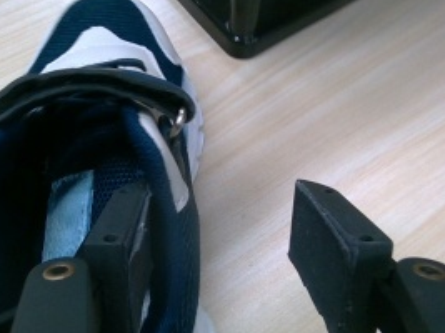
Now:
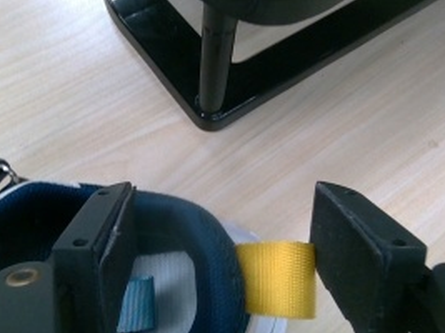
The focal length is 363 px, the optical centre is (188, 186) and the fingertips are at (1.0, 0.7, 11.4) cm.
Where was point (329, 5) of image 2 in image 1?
out of view
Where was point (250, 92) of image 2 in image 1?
[285, 17]
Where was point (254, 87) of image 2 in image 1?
[289, 12]
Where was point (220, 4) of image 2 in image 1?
out of view
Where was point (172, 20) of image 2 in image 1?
out of view
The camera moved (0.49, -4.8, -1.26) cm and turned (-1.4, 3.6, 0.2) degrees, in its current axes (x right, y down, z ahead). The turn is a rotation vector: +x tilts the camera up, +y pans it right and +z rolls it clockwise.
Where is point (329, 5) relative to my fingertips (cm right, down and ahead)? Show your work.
Match in image 1: out of view, so can't triangulate
Depth by eye ≈ 15.3 cm
Right of the camera = (x − centre x) × depth ÷ focal length = (329 − 188) × 15.3 ÷ 363 = 5.9 cm
Down from the camera = (y − centre y) × depth ÷ focal length = (5 − 186) × 15.3 ÷ 363 = -7.6 cm
From the fingertips = (right, down, depth) − fingertips = (5.9, -7.6, 15.3) − (1.0, 0.7, 11.4) = (4.9, -8.3, 3.9) cm
Between the fingers? no
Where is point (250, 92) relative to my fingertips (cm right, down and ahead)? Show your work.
Match in image 1: (285, 17)
Lens distortion: small
Without the rotation = (285, 17) rotated by (1.4, -3.6, -0.2) degrees = (261, 8)
Shift in y = 8 − 92 = -84 px
Pixels from centre = 8 − 186 = -178 px
Depth = (focal length × move down − pixels from centre × move ahead) ÷ shift = (363 × (-4.8) − (-178) × (-1.26)) ÷ (-84) = (-1742.4 − 224.28) ÷ (-84) = -1966.68 ÷ (-84) = 23.4 cm
Right of the camera = (x − centre x) × depth ÷ focal length = (250 − 188) × 23.4 ÷ 363 = 4.0 cm
Down from the camera = (y − centre y) × depth ÷ focal length = (92 − 186) × 23.4 ÷ 363 = -6.1 cm
From the fingertips = (right, down, depth) − fingertips = (4.0, -6.1, 23.4) − (1.0, 0.7, 11.4) = (3.0, -6.8, 12.0) cm
Between the fingers? no
